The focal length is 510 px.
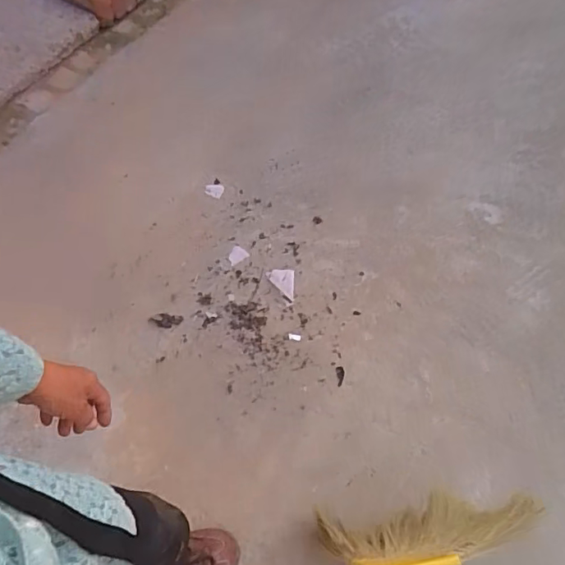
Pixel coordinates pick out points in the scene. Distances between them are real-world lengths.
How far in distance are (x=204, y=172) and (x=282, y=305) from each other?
0.50 meters

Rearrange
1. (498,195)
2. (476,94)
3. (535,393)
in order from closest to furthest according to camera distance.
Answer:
1. (535,393)
2. (498,195)
3. (476,94)

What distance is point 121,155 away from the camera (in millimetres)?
1543

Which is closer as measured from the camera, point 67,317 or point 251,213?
point 67,317

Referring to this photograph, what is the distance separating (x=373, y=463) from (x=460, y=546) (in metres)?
0.35

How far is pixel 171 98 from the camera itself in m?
1.65

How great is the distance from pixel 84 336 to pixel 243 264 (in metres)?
0.44

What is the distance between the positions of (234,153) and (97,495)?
3.830 ft

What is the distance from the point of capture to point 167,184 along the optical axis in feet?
4.94

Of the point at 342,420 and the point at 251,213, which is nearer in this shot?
the point at 342,420

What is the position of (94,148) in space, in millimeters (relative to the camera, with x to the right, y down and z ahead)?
(-578, -413, 1566)

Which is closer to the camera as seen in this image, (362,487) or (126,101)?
(362,487)

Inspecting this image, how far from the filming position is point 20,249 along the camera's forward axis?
1.34 meters

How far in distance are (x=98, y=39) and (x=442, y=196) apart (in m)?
1.27

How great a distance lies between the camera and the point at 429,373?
1.25 meters

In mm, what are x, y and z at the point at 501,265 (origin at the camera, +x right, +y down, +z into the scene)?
(604, -46, 1405)

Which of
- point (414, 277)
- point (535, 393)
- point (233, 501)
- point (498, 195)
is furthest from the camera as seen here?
point (498, 195)

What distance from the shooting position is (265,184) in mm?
1507

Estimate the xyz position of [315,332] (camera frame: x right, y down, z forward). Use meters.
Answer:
(0.084, 0.126, 1.286)

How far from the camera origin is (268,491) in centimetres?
110.5

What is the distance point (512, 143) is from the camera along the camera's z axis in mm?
1622

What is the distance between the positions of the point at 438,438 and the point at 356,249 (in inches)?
21.07

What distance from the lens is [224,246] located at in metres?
1.40
